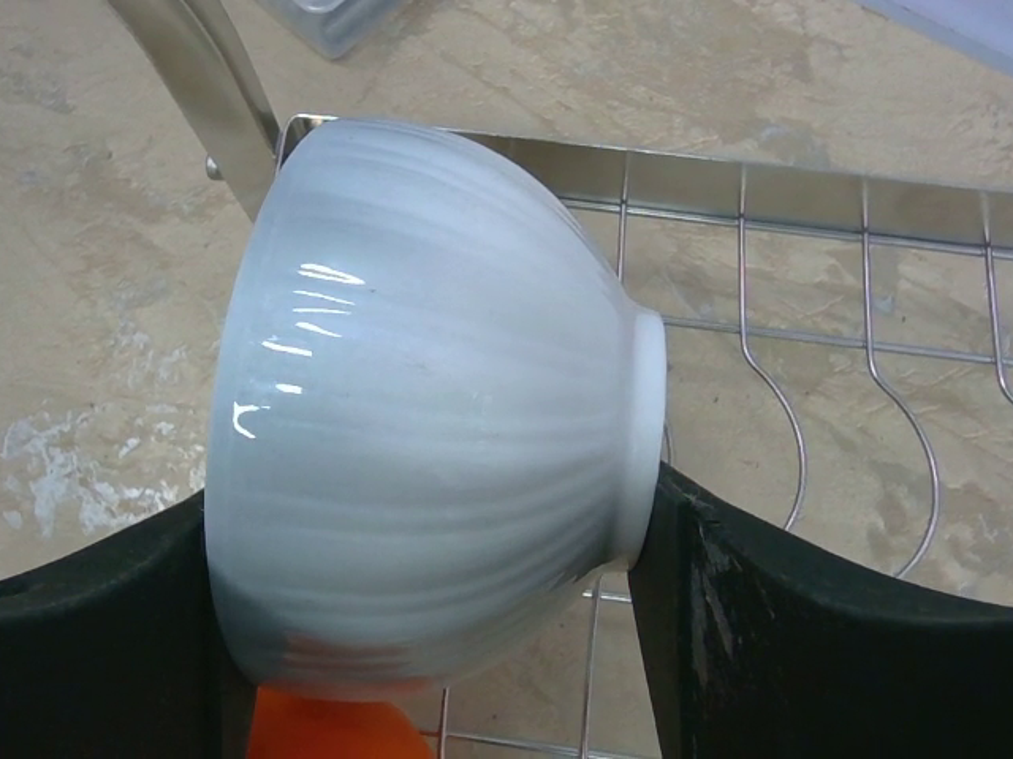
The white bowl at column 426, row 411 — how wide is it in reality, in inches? Around 2.7 in across.
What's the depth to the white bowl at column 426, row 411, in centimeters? Roughly 9.3 cm from the viewpoint.
